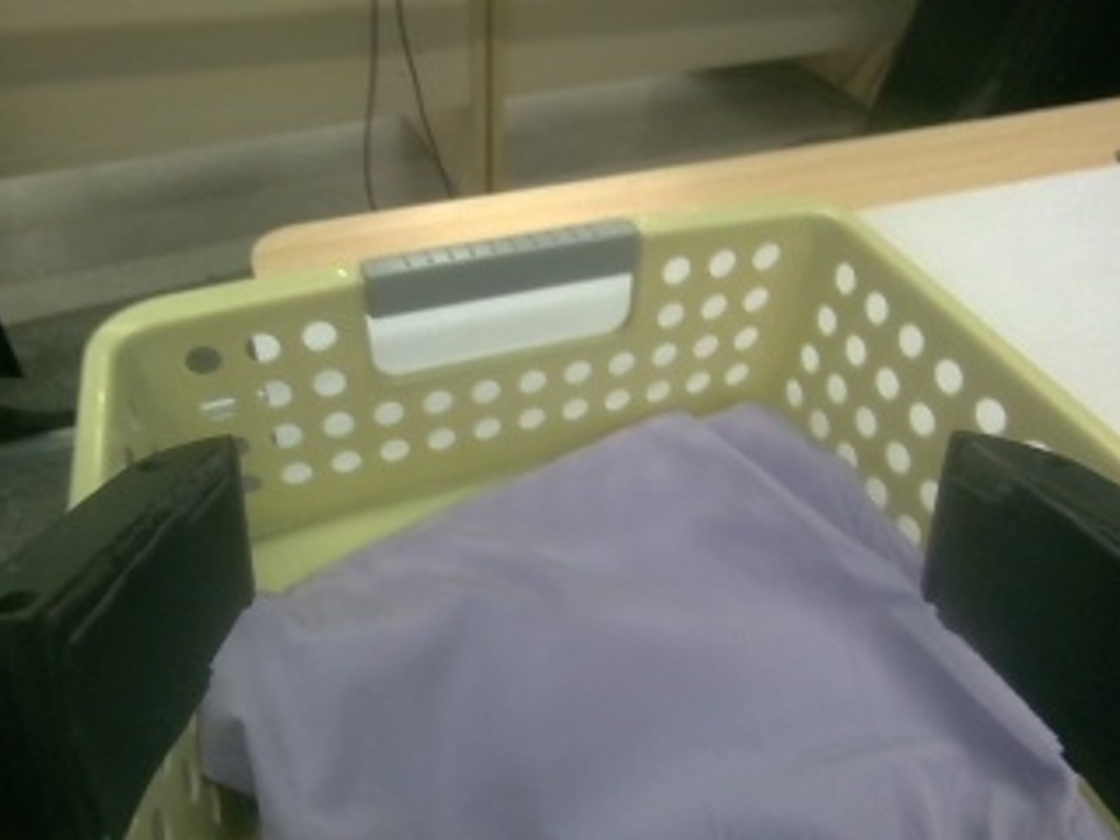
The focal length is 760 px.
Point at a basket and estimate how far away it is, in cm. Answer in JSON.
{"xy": [775, 313], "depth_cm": 24.5}
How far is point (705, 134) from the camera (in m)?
1.800
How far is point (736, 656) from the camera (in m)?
0.189
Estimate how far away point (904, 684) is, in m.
0.180
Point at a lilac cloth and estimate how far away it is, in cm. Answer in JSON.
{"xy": [638, 656], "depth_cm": 18.7}
